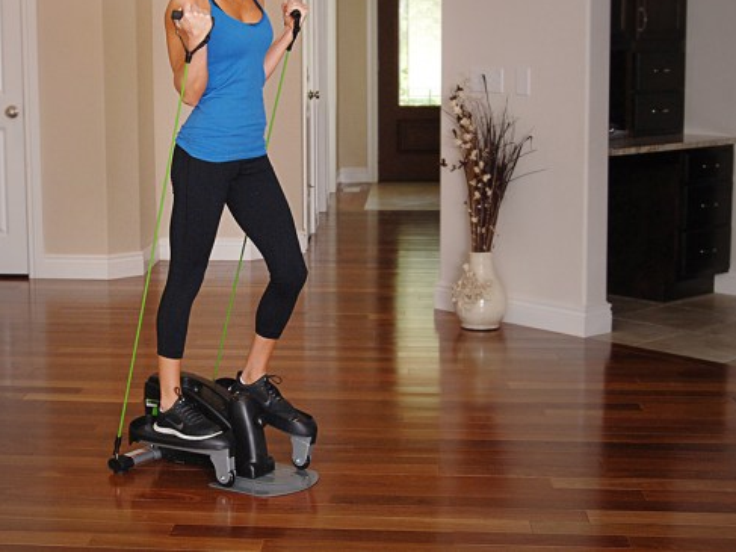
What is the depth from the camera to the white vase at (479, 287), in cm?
585.5
